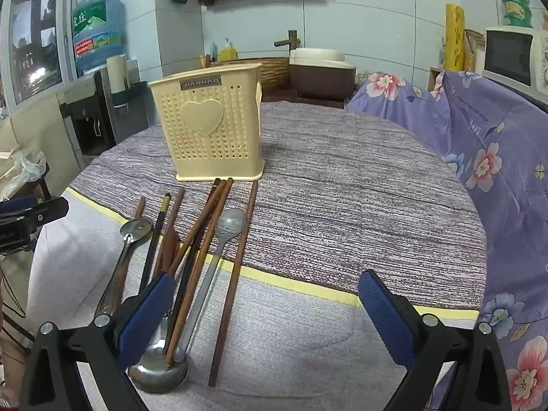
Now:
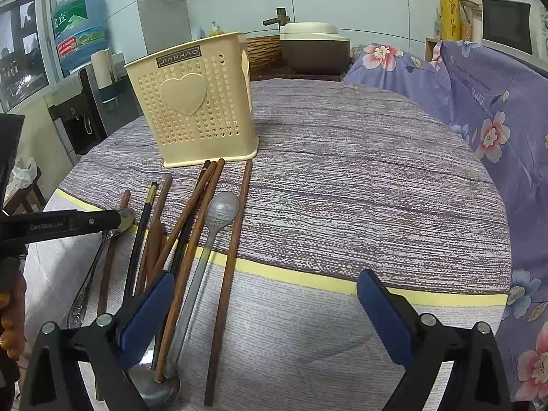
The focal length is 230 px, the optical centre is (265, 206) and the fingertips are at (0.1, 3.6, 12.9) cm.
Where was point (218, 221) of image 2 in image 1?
[226, 233]
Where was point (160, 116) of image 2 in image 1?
[177, 133]
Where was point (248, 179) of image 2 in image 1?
[254, 198]
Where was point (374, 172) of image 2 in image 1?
[365, 199]
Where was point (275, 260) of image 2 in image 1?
[274, 269]
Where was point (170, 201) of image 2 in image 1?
[183, 212]
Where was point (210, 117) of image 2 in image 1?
[223, 140]
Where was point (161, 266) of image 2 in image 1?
[174, 268]
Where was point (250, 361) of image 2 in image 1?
[250, 350]
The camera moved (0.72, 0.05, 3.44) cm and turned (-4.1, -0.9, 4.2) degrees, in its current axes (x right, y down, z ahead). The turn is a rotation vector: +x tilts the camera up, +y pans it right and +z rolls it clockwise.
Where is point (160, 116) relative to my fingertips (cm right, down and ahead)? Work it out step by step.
Match in image 1: (177, 133)
Lens distortion: too large to triangulate
Depth ≈ 24.4 cm
Right of the camera ≈ -12.8 cm
Down from the camera ≈ -11.0 cm
Offset = (right, down, depth) − fingertips = (-12.8, -11.0, 24.4) − (0.1, 3.6, 12.9) = (-12.9, -14.6, 11.5) cm
If I closed now, would that point be between the fingertips? no
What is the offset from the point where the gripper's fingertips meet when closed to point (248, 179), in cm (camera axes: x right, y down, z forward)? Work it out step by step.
Match in image 1: (254, 198)
Lens distortion: small
Corrected for the turn = (254, 198) rotated by (4.1, 0.9, -4.2) degrees = (256, 182)
Disparity in x = 256 − 248 = 8 px, too small to triangulate
Depth ≈ 24.5 cm
Right of the camera = (x − centre x) × depth / focal length = (248 − 265) × 24.5 / 230 = -1.8 cm
Down from the camera = (y − centre y) × depth / focal length = (179 − 206) × 24.5 / 230 = -2.9 cm
Offset = (right, down, depth) − fingertips = (-1.8, -2.9, 24.5) − (0.1, 3.6, 12.9) = (-1.9, -6.5, 11.6) cm
If I closed now, would that point be between the fingertips? no
